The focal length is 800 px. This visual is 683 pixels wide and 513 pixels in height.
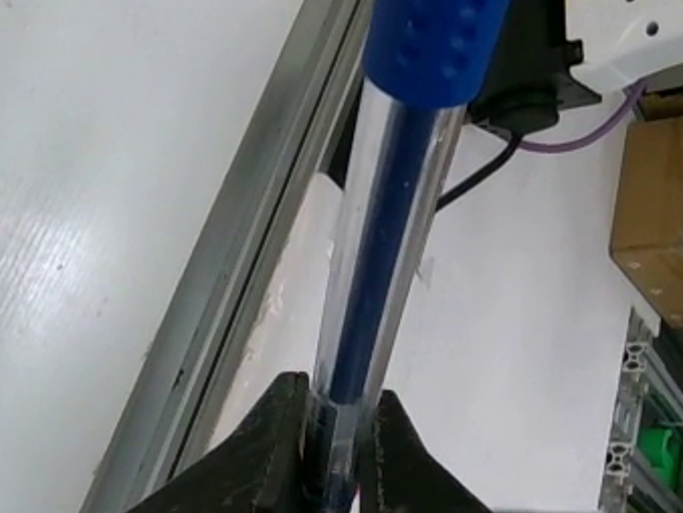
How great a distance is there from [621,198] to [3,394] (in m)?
0.715

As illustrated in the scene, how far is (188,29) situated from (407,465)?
1.244 ft

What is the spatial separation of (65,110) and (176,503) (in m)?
0.322

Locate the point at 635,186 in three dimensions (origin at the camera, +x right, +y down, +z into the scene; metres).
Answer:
(0.325, -0.077, 0.871)

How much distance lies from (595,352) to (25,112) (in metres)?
0.629

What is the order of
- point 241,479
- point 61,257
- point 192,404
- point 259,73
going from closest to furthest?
point 241,479 < point 61,257 < point 192,404 < point 259,73

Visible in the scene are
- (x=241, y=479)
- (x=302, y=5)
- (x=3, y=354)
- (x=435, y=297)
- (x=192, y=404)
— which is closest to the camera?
(x=241, y=479)

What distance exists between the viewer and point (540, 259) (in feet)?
2.395

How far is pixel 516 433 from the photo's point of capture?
675 millimetres

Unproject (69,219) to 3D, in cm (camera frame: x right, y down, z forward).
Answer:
(-12.4, -1.7, 37.0)

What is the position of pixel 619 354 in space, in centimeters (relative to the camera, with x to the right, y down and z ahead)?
(30.7, 10.8, 86.0)

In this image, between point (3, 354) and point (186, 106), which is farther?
point (186, 106)

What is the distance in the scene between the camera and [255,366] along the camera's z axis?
441 mm

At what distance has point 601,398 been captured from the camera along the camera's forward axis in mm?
818

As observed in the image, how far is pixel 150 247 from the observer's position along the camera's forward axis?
1.323 ft

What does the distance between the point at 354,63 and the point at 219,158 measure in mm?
146

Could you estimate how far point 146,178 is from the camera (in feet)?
1.328

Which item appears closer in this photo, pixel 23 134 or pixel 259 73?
pixel 23 134

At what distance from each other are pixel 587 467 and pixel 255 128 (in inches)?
20.38

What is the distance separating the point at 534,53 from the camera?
0.457 m

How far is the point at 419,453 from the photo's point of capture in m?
0.102

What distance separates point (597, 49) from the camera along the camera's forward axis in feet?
1.428

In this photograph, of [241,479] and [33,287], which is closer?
[241,479]
